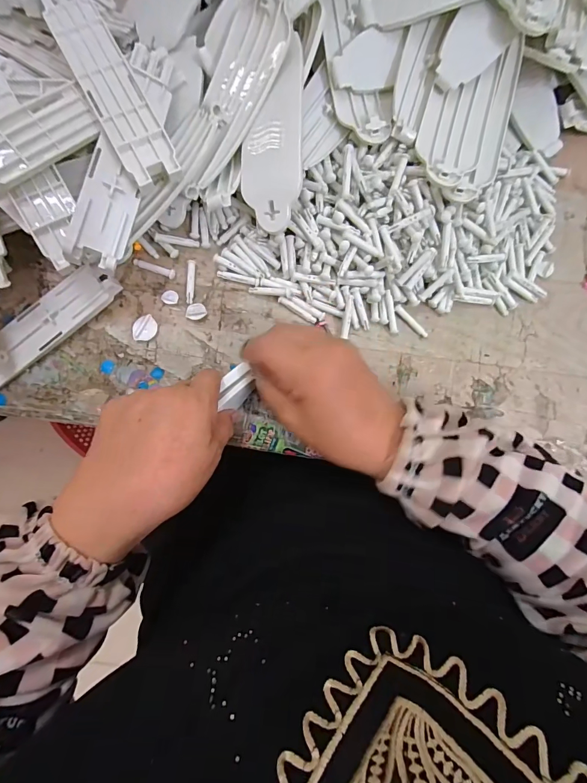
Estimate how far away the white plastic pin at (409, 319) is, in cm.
34.0
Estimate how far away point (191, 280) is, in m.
0.34
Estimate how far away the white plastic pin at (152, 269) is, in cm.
34.0
